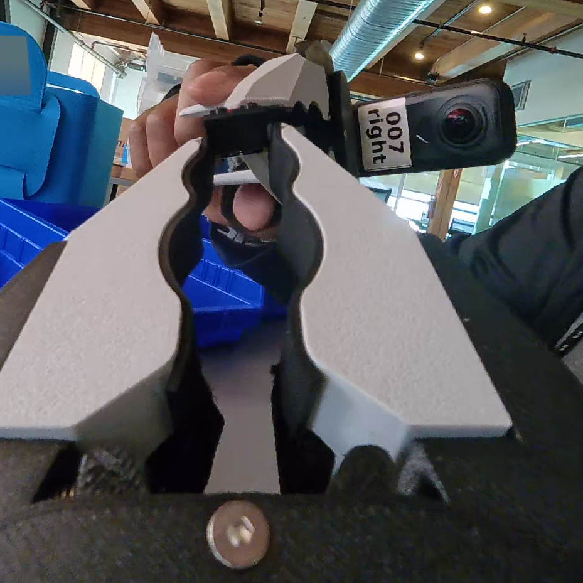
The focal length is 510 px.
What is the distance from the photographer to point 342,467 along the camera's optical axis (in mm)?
66

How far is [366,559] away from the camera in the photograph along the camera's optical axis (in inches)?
2.19

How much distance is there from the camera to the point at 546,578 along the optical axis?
0.06m

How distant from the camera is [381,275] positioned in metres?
0.09

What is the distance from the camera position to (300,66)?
7.19 inches

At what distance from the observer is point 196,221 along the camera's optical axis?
0.10 meters

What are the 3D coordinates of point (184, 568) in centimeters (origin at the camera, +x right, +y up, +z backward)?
(-1.1, -2.5, -5.3)

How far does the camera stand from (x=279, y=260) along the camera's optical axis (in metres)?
0.35

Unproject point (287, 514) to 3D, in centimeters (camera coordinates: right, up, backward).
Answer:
(-0.1, -2.2, -5.8)

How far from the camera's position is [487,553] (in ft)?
0.19

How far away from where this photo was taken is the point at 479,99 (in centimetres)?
25.4
